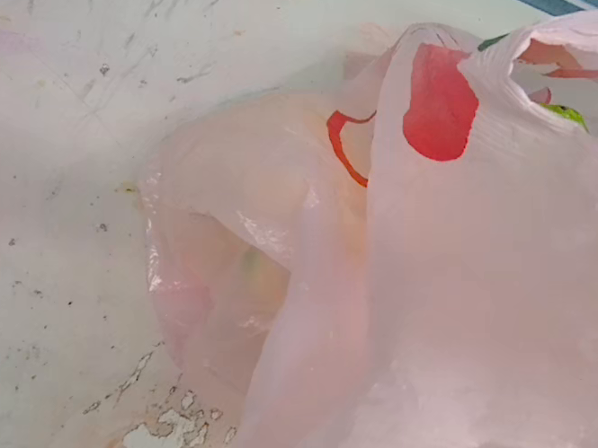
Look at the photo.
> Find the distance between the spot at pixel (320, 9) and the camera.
~19.2 inches
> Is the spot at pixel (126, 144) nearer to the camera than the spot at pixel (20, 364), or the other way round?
The spot at pixel (20, 364)
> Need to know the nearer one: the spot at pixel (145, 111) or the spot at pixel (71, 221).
The spot at pixel (71, 221)
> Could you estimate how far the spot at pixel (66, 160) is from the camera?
~14.0 inches
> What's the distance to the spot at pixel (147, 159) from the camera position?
~14.4 inches
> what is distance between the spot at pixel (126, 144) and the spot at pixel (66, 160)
~1.2 inches
